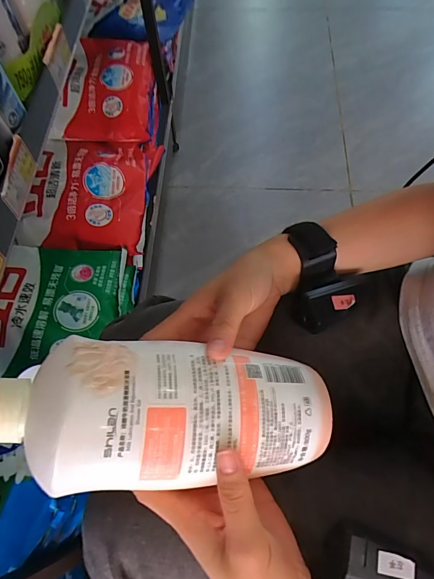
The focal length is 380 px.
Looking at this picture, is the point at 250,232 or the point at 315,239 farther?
the point at 250,232

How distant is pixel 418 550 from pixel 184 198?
0.87 m

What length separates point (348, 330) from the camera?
0.35 m

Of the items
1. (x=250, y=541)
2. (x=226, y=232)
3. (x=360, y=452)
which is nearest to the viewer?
(x=250, y=541)

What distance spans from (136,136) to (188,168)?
11.50 inches

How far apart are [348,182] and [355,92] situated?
1.151ft

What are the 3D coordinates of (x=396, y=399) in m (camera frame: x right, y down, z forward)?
(0.177, 0.108, 0.370)

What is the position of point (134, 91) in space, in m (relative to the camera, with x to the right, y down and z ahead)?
(-0.170, -0.407, 0.770)

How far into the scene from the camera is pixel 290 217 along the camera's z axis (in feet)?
3.14

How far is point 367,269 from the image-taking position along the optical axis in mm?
362

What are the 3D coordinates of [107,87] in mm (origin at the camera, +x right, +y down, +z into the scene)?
(-231, -427, 792)

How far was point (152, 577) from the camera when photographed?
0.841 feet

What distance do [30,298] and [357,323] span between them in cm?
49.1

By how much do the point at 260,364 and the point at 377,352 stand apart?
156 mm

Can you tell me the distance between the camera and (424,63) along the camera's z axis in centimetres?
121.9

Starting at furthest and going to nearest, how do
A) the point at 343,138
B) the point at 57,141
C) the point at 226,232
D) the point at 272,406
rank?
the point at 343,138 > the point at 226,232 > the point at 57,141 > the point at 272,406

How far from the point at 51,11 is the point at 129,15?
0.63 metres

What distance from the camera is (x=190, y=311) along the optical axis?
287mm

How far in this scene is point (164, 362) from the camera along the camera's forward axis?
23.3cm

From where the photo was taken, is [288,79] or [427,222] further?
[288,79]

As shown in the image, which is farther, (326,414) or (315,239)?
(315,239)

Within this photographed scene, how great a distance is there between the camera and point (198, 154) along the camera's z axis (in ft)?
3.51

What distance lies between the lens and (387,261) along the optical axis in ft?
1.18
